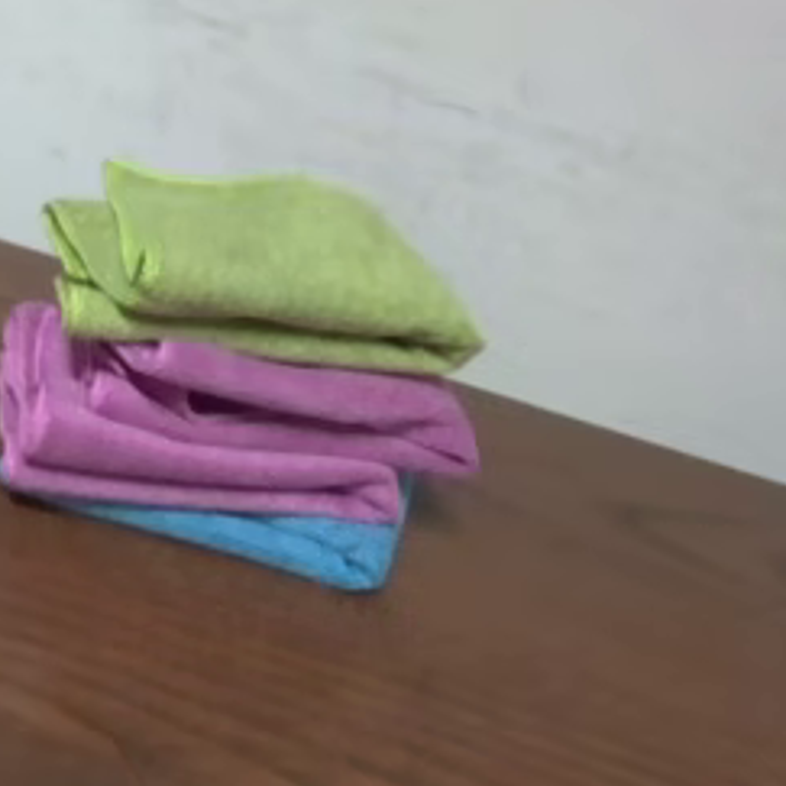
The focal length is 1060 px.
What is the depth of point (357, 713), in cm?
35.7
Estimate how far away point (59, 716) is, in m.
0.316
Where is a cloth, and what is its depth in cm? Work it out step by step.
Pixel: (250, 263)
Opposite edges: (56, 248), (446, 282)
Span in pixels = √((446 - 56)² + (282 - 248)²) = 391 px
Actual span ≈ 15.2 cm
Distance = focal length · actual span / span in pixels = 1060 · 15.2 / 391 = 41.2 cm
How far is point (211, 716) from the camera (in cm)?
33.5
